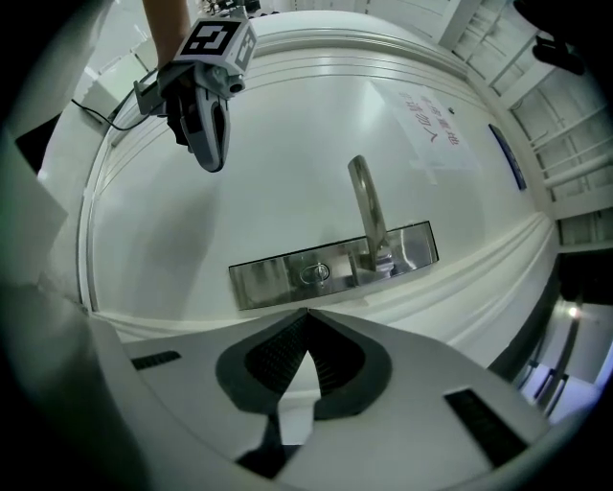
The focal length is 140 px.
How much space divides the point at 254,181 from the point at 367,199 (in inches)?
7.17

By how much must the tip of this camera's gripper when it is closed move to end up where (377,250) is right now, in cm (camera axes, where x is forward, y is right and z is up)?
(3.4, 7.9, 4.4)

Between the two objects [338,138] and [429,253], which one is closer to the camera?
[429,253]

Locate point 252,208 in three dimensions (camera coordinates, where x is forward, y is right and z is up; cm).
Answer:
(22.0, -8.9, 5.3)

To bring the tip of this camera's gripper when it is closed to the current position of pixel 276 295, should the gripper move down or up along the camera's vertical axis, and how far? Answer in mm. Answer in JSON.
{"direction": "down", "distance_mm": 23}

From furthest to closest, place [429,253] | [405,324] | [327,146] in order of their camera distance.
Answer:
[327,146], [429,253], [405,324]

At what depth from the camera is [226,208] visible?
222 millimetres

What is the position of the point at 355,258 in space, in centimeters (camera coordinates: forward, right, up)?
(19.4, 6.6, -2.3)

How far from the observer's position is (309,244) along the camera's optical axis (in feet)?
0.687

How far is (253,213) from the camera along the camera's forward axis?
219 millimetres

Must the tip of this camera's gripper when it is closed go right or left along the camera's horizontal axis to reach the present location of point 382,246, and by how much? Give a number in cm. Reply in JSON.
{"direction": "right", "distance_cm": 8.3}

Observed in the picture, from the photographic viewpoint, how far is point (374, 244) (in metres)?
0.143

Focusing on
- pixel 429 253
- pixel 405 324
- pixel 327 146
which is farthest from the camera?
pixel 327 146

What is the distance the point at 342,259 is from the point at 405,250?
101 millimetres

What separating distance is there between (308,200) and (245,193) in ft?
0.350

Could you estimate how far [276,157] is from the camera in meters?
0.227

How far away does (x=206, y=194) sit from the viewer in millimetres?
225

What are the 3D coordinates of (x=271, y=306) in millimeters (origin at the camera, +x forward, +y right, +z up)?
(195, -52, -93)

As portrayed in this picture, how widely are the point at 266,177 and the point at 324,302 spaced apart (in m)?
0.213

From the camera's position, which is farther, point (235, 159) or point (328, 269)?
point (235, 159)

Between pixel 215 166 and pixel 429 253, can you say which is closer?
pixel 215 166

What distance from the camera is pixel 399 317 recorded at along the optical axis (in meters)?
0.158

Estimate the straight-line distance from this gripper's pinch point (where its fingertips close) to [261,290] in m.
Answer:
0.110

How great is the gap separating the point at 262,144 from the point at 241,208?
5.01 inches

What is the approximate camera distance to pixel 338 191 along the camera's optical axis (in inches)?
8.53

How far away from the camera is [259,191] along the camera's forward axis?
0.223 meters
